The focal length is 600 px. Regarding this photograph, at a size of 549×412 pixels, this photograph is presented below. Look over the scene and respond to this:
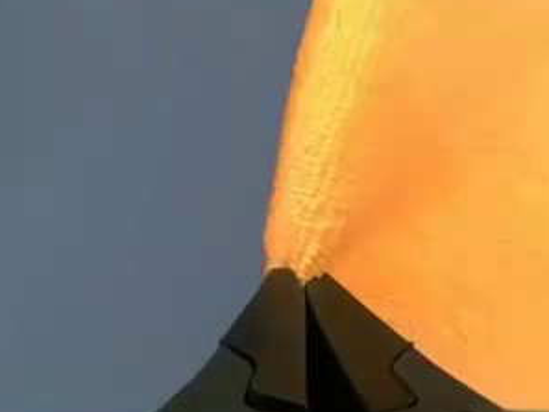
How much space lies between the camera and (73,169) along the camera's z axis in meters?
0.28

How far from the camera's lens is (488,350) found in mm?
191

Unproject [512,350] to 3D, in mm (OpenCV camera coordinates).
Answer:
(73, 45, 191)

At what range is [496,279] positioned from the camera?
195 mm

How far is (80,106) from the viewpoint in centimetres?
28.5

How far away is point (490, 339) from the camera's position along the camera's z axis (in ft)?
0.63

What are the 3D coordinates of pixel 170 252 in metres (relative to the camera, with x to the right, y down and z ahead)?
(-0.045, 0.020, 0.254)

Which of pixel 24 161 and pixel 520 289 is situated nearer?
pixel 520 289

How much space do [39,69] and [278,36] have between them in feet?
0.41

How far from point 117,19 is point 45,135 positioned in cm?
6.8

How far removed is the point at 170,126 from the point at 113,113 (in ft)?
0.10

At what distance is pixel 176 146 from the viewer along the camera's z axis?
0.874 feet

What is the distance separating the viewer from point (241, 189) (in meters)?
0.25

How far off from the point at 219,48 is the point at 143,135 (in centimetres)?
5.3

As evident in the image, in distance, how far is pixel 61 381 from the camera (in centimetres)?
25.2

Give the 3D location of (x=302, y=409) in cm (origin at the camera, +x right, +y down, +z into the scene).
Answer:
(0.3, 2.1, 6.4)

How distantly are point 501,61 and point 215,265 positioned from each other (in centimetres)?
13.2

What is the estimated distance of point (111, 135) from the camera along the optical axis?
0.28 metres

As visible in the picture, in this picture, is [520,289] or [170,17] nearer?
[520,289]

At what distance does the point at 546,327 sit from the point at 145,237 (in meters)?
0.16

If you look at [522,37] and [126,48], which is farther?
[126,48]
